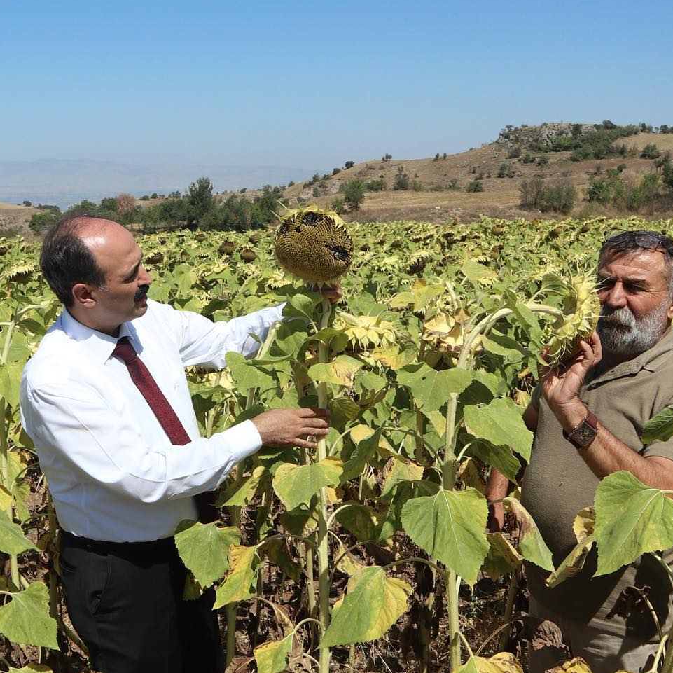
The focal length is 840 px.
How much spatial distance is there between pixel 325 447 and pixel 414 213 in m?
37.3

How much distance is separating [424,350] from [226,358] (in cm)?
75

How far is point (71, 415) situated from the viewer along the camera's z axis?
8.07 ft

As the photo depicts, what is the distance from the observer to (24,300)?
17.5 feet

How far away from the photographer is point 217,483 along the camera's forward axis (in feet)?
8.51

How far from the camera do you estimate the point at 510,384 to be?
4.34 metres

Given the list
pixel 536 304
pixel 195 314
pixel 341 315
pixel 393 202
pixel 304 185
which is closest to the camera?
pixel 536 304

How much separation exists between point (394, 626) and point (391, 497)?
2.00 metres

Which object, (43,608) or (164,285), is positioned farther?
(164,285)

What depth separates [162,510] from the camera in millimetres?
2680

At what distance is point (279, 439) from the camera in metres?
2.49

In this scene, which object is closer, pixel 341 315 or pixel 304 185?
pixel 341 315

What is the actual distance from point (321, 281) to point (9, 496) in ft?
5.40

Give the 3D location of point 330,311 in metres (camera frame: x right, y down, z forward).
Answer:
(-0.02, -0.07, 2.43)

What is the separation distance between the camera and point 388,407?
309 cm

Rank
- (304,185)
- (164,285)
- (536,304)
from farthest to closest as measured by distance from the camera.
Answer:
(304,185)
(164,285)
(536,304)

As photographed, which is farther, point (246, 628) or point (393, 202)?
point (393, 202)

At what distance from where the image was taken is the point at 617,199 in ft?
136

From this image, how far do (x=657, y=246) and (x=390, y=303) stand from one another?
902 mm

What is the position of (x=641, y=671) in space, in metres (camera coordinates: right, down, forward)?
(0.97, 1.07, 2.71)

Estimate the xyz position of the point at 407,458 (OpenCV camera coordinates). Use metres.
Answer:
(0.28, 0.48, 3.35)

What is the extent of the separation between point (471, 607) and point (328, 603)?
2249 millimetres

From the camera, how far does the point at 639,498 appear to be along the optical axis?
1838 millimetres
